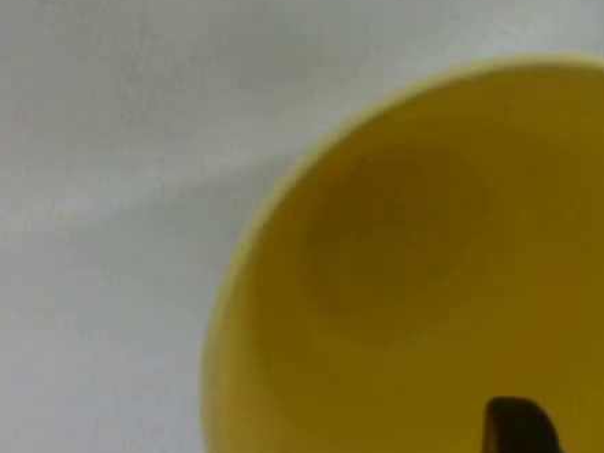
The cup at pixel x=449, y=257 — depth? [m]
0.194 m
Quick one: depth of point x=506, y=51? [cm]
20.5 cm
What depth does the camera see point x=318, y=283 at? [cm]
19.5 cm
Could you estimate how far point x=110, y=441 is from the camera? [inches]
8.3 in
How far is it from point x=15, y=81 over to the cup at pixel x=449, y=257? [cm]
10.8 cm
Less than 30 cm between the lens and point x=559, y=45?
yes
